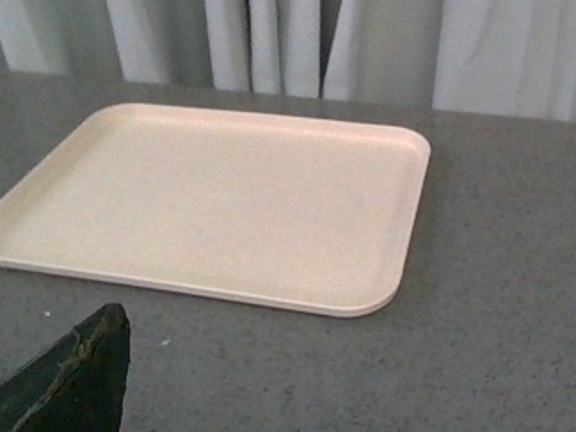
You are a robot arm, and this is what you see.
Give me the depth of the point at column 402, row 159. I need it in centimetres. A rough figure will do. 59 cm
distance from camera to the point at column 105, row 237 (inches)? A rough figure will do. 21 in
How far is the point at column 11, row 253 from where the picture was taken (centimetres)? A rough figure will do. 52 cm
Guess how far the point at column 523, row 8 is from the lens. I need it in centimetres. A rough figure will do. 57 cm
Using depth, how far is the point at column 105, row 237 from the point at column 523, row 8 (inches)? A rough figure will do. 15 in
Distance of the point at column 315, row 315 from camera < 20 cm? no
